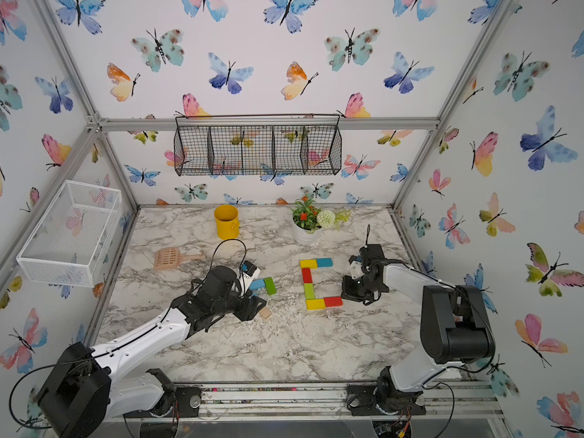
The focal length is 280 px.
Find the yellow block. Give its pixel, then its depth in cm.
(312, 304), 93.1 cm
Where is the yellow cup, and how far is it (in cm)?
(227, 218), 104.3 cm
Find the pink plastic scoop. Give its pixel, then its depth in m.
(166, 258), 1.037 m
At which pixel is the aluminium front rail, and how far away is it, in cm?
(459, 400), 76.8 cm
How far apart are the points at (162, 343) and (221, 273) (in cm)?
18.9
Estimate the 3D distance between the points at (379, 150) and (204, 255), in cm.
77.4
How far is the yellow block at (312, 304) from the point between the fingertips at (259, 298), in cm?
22.4
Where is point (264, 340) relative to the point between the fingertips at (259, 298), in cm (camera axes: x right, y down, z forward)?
1.7, 14.5, 5.5
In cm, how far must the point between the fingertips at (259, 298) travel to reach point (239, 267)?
16.1
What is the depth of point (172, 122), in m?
0.93
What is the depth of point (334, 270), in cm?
102.9
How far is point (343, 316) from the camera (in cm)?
91.5
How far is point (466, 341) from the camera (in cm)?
46.6
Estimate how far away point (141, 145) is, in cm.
103.3
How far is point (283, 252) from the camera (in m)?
1.08
